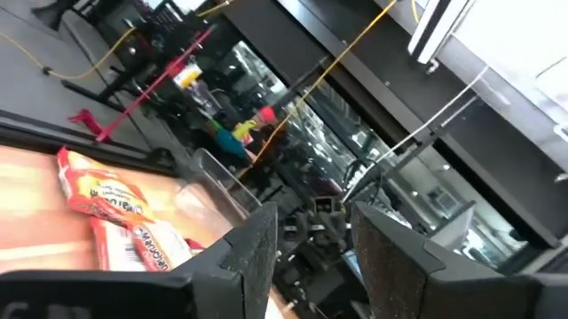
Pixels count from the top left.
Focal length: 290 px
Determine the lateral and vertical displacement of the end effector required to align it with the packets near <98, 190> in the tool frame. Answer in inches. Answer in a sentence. The alignment correction needed for the packets near <98, 190> in gripper coordinates is 10.2 inches left and 4.2 inches down.
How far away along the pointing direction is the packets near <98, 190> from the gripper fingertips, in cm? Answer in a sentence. Along where the gripper points, the separation between its tips and the packets near <98, 190> is 24.3 centimeters.
